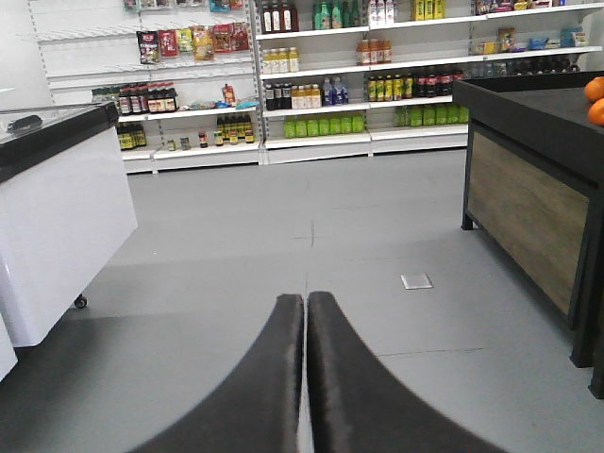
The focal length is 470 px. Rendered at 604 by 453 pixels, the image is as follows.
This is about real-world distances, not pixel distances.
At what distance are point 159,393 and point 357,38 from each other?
333.9 centimetres

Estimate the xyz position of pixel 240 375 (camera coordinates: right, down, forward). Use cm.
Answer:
(-1.0, 2.8, 8.0)

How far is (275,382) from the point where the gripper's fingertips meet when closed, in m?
0.04

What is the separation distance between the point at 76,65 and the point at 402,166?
2.91m

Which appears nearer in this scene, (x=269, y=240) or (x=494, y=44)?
(x=269, y=240)

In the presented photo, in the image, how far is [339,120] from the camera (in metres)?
4.01

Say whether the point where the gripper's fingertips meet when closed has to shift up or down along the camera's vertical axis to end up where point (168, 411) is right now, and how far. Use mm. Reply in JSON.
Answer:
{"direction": "down", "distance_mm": 567}

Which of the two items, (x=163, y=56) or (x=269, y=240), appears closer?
(x=269, y=240)

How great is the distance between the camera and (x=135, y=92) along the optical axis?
392.2 cm

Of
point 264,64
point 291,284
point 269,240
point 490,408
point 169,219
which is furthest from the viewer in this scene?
point 264,64

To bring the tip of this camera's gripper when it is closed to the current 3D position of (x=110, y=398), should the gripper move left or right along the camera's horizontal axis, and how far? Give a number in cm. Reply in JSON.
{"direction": "left", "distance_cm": 59.0}

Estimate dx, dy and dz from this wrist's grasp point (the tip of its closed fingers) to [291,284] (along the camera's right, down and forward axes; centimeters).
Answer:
(-3.5, 28.8, 192.1)

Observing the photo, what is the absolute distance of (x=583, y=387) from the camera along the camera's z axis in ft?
4.42

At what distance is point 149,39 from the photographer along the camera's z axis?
12.903 ft

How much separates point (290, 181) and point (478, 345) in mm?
2124

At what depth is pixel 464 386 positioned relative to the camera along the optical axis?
4.582ft

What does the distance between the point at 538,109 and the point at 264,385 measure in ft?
5.20

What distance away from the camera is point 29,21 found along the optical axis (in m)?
3.93

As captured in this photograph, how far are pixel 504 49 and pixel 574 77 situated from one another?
190.8 centimetres

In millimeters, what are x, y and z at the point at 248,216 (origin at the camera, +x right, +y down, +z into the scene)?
(-310, 28, 2858)

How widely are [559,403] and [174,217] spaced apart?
7.484 feet

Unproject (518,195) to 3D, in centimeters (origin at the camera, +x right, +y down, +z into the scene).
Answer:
(81.8, -6.1, 174.5)

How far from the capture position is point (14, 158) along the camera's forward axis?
1158mm

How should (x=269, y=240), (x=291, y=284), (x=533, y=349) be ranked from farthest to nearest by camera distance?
(x=269, y=240) > (x=291, y=284) > (x=533, y=349)

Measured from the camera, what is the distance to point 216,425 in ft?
0.21

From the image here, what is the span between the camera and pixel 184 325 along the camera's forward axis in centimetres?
182.0
